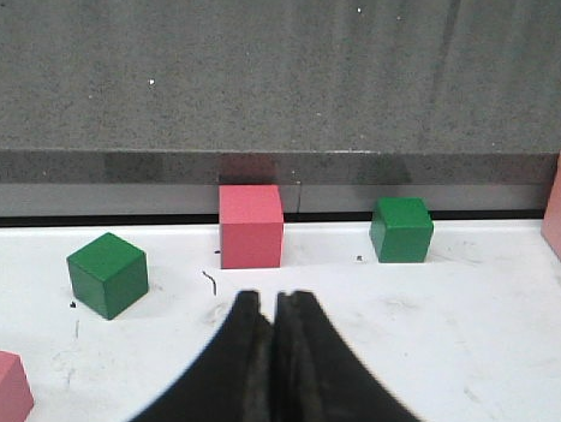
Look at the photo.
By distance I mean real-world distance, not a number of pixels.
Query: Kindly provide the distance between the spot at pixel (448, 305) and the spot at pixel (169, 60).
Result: 0.442 m.
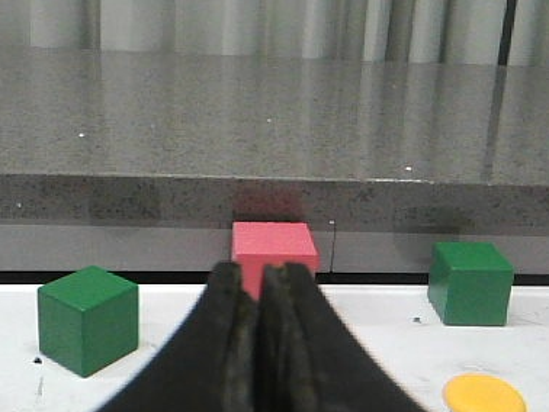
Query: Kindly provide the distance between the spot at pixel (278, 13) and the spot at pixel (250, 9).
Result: 0.053 m.
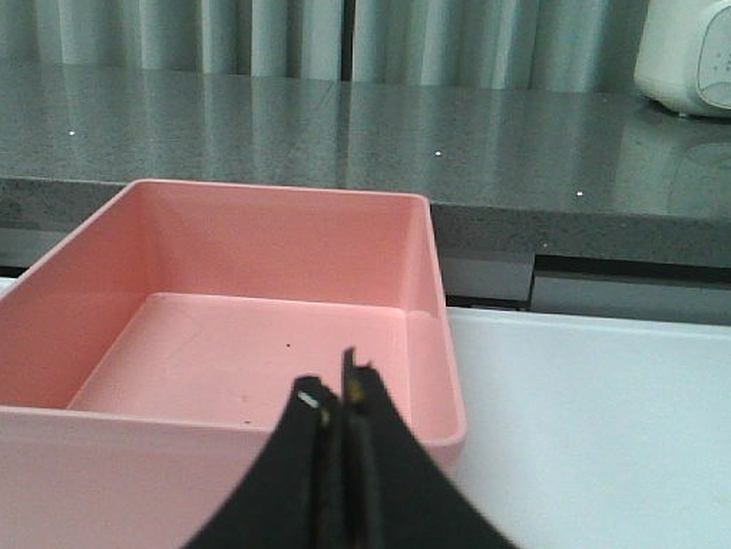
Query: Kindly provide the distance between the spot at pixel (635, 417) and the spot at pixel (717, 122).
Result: 0.613 m.
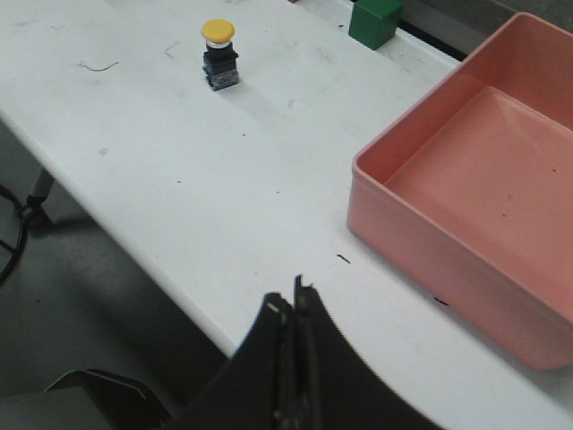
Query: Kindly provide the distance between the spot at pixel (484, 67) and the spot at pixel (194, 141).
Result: 0.342 m.
